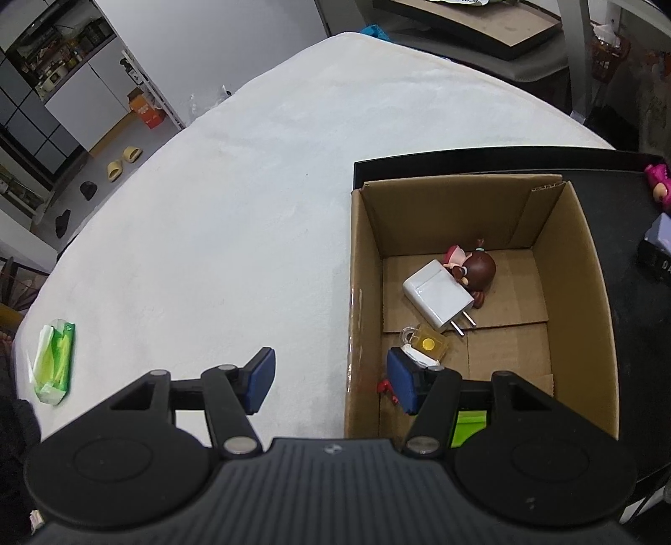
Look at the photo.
From the viewpoint of this photo, the spot at (118, 329) is 34.1 centimetres away.
The extra depth of the spot at (124, 78) over the spot at (172, 95) is 48.5 centimetres.
From the lens, the spot at (375, 258) is about 23.6 centimetres away.
Comparing the spot at (554, 339) and the spot at (130, 99), the more distant object is the spot at (130, 99).
From the viewpoint of this photo, the spot at (380, 210) is 21.0 centimetres away.
The segment joining the spot at (380, 210) and the spot at (172, 95) has a length of 142.1 centimetres.
A straight line from the spot at (118, 329) to the spot at (554, 339) would be 47.8 centimetres long.
